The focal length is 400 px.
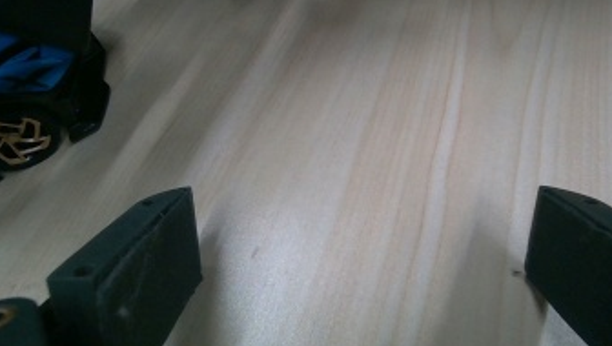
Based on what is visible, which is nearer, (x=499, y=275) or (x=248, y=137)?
(x=499, y=275)

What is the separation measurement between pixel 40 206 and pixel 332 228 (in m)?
0.08

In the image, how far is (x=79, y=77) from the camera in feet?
0.42

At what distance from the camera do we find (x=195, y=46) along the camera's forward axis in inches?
5.56

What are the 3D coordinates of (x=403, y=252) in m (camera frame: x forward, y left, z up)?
(0.102, -0.026, -0.021)

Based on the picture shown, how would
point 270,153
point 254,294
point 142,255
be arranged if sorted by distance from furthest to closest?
point 270,153, point 254,294, point 142,255

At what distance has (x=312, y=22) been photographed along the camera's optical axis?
0.478 feet

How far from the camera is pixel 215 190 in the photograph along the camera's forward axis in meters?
0.11

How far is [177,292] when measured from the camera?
78 millimetres

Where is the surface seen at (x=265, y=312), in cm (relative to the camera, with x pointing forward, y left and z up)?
(9.6, 1.0, -3.4)

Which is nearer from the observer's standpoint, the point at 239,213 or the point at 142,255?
the point at 142,255

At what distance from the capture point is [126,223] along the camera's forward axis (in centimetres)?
7.0

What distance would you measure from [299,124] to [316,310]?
5.6cm

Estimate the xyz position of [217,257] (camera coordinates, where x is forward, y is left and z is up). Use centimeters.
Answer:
(10.3, 2.3, -2.2)

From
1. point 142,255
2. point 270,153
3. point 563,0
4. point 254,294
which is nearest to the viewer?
point 142,255

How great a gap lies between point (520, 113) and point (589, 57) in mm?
40

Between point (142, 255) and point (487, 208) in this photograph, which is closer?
point (142, 255)

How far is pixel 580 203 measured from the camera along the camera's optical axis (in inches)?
2.94

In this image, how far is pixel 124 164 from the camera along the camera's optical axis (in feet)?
0.39

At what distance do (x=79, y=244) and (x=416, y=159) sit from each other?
95 millimetres

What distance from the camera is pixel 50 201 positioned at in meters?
0.11
